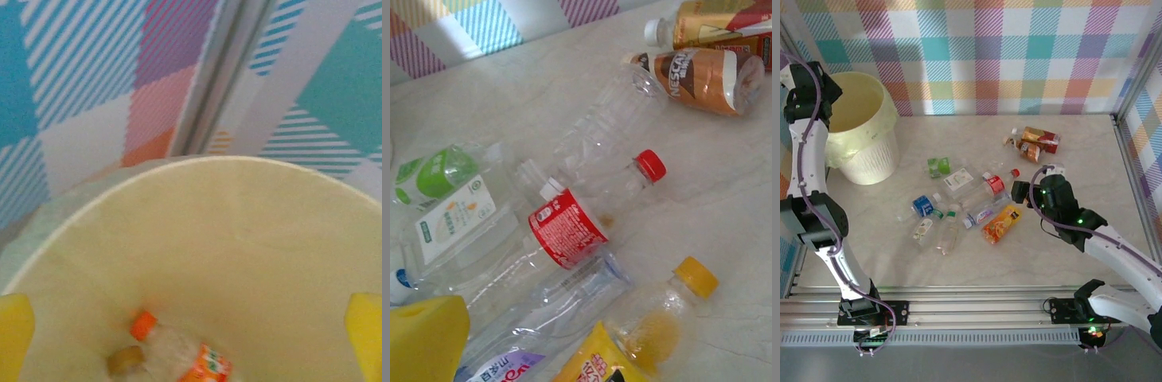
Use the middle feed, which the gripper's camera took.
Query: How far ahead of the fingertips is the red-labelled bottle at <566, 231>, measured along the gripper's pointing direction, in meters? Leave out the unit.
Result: 0.152
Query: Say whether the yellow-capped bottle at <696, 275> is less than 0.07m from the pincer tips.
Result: no
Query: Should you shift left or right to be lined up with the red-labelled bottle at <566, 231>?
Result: left
